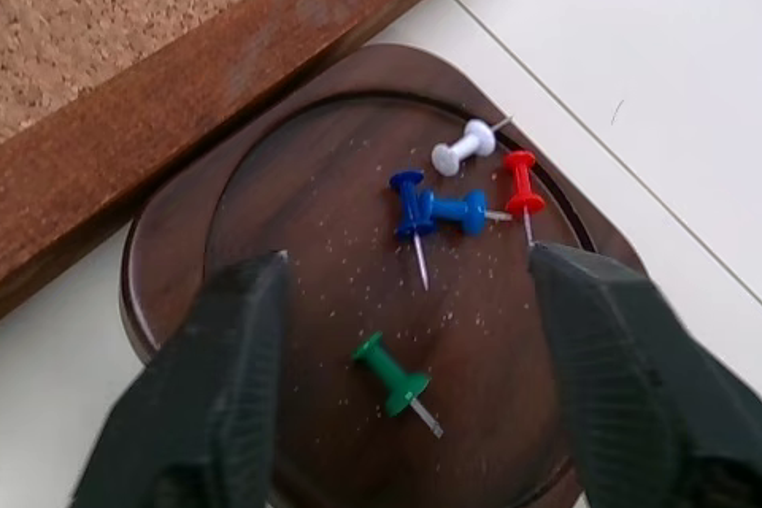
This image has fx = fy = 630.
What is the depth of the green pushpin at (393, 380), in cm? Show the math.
Real size ≈ 2.1 cm
Endpoints: (359, 346), (440, 427)
Size in pixels = sqrt((440 - 359)^2 + (427 - 346)^2) = 115 px
Depth = focal length * real size / size in pixels = 630 * 2.1 / 115 = 11.5 cm
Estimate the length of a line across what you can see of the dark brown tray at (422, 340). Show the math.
Real size ≈ 9.1 cm
Endpoints: (237, 134), (571, 506)
Size in pixels = sqrt((571 - 237)^2 + (506 - 134)^2) = 500 px
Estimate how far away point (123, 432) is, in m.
0.07
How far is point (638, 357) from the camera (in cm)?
6.8
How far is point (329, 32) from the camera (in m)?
0.13
